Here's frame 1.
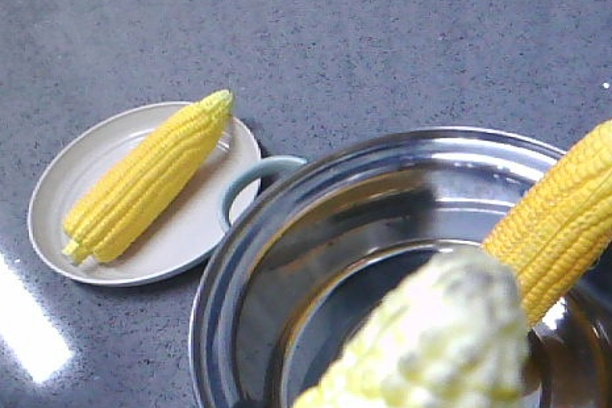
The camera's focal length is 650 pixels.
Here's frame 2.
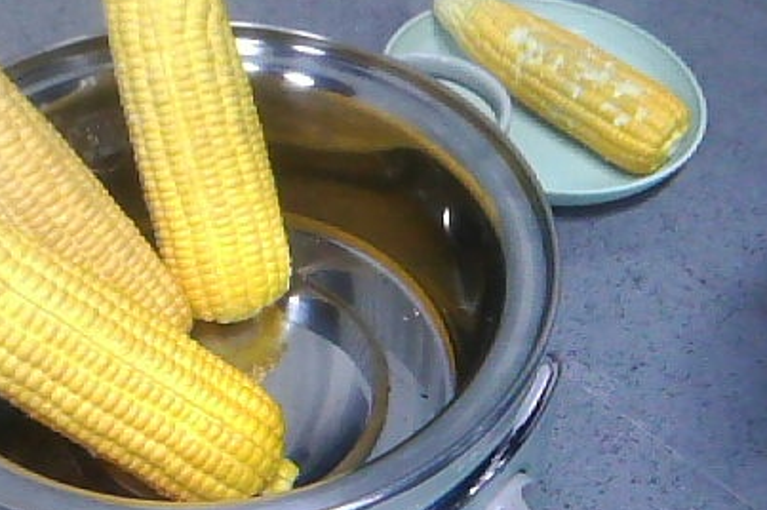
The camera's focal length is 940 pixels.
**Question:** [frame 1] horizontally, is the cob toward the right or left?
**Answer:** left

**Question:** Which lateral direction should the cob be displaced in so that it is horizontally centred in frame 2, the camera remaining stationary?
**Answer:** left

